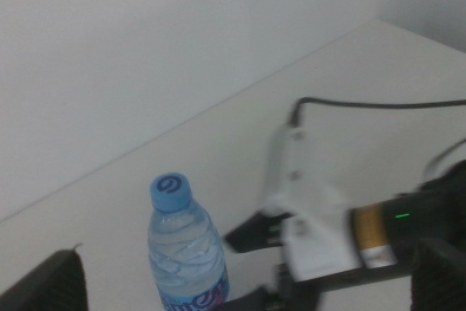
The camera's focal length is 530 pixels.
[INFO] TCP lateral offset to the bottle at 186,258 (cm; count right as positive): -4.1
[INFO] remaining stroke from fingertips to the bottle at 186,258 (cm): 27.7
